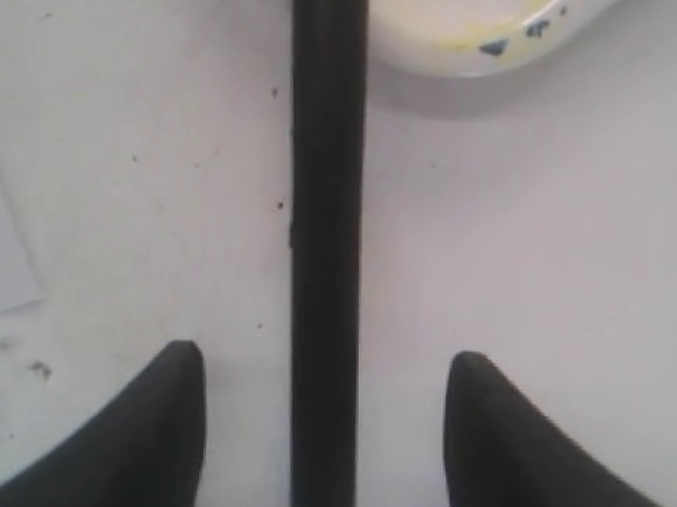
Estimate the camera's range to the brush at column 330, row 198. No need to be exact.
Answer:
9 centimetres
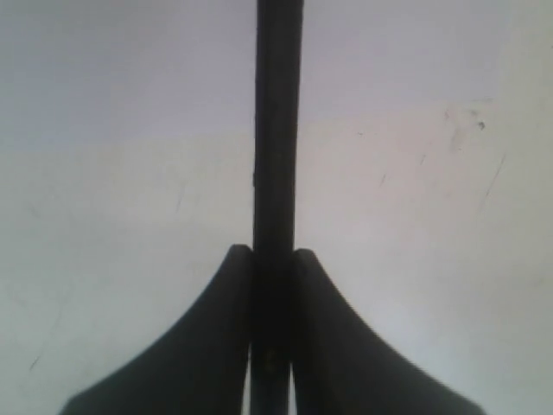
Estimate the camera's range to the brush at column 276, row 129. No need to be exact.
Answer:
10 centimetres
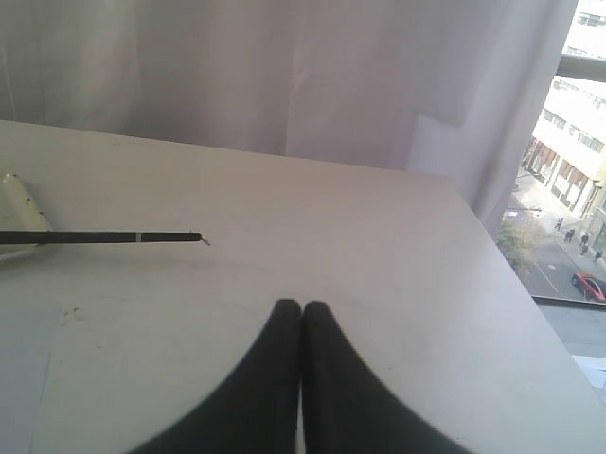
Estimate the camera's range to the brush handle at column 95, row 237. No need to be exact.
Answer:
43 centimetres
